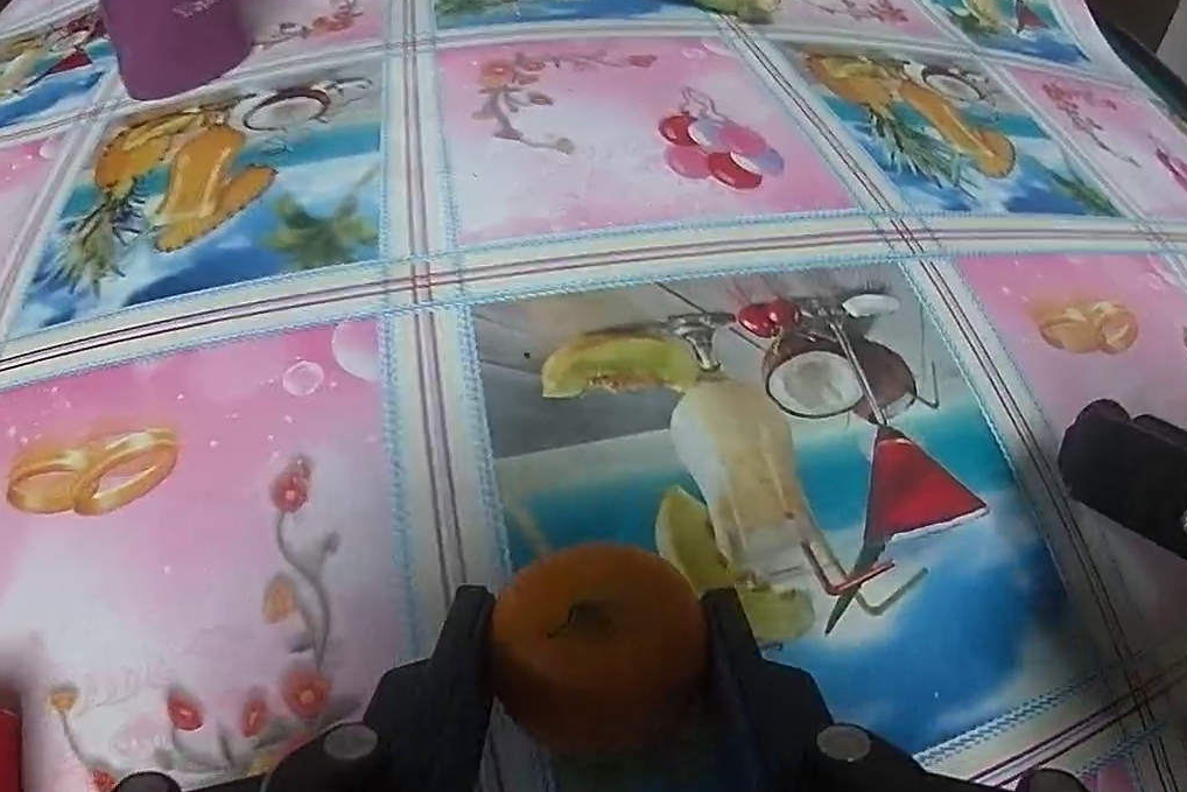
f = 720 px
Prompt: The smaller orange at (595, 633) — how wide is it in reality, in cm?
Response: 3.3 centimetres.

